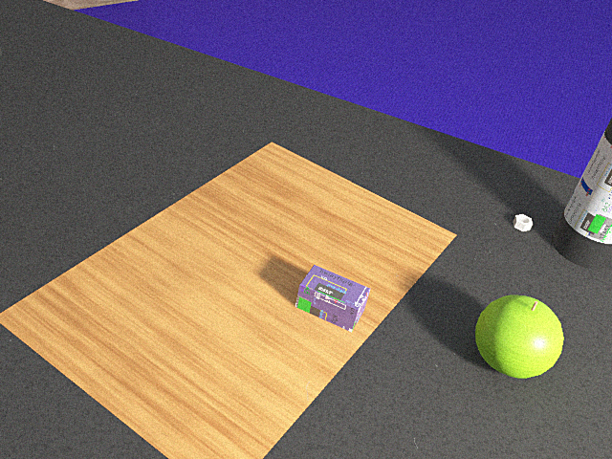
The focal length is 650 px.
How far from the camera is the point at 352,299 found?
2.081 feet

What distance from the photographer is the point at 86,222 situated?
714mm

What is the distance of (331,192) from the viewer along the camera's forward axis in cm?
82.2

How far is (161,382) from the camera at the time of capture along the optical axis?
0.57 metres

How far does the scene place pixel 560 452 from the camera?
1.891 feet

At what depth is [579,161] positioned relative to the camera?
7.954 feet

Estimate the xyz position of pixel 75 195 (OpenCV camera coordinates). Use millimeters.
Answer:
(-267, -39, 747)

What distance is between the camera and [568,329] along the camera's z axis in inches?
27.39

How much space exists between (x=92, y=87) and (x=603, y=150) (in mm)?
679

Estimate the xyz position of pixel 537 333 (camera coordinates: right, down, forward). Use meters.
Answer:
(0.206, 0.092, 0.590)

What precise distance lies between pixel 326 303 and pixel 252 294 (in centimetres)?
8.0

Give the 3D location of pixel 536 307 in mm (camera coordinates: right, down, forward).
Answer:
(211, 71, 608)

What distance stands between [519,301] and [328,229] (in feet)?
0.79

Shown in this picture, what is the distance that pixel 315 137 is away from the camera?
0.92 metres

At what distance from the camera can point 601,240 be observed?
2.468 ft
